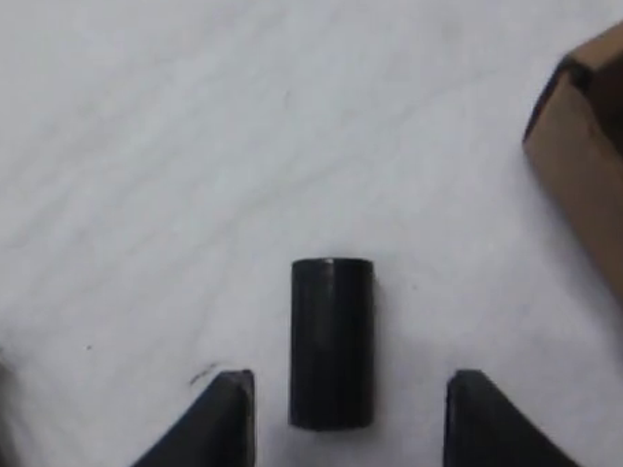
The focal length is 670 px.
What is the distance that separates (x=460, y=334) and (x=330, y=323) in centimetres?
2.9

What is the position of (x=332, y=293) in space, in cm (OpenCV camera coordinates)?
(0.4, 1.2, 13.4)

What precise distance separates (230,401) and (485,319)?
0.067 metres

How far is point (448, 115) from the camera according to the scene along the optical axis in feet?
0.485

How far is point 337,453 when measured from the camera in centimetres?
14.2

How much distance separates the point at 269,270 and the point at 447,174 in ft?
0.147

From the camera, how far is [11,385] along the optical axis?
0.155 m

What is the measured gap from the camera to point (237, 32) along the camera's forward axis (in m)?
0.158

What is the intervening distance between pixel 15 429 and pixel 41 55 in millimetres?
87

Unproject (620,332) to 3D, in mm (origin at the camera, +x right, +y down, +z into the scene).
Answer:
(64, 20, 137)

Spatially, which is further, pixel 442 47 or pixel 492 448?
pixel 442 47

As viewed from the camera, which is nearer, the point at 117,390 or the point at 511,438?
the point at 511,438

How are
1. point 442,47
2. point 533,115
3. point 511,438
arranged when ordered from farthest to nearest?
point 442,47, point 533,115, point 511,438

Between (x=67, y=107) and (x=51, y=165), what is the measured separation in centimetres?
1.4

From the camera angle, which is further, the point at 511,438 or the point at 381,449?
the point at 381,449

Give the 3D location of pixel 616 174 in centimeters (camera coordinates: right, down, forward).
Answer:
(4.8, -0.9, 10.5)

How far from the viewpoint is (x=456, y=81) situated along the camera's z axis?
149 mm

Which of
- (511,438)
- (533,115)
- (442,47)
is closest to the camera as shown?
(511,438)

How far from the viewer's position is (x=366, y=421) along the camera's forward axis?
133 millimetres

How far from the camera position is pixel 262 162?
15.3 centimetres

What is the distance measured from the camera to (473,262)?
0.143 meters

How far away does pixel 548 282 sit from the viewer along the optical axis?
0.140 m

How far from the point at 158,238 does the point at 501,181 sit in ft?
0.256
